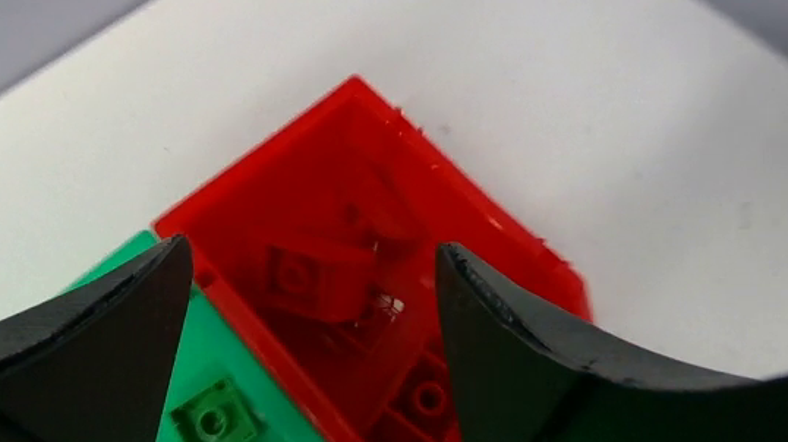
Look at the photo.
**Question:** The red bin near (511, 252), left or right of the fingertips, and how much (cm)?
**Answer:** right by 8.3 cm

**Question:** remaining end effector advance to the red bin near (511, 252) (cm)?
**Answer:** 5.5 cm

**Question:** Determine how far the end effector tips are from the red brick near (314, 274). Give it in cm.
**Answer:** 12.3 cm

